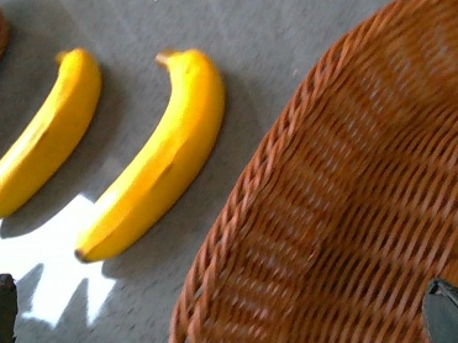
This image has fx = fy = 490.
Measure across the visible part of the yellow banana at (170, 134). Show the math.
Real size: about 15.3 cm
Edge pixels: (118, 253), (205, 55)
Size in the image = sqrt((205 - 118)^2 + (253 - 55)^2) = 216 px
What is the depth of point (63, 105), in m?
0.384
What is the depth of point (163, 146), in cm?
31.9
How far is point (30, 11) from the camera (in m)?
0.558
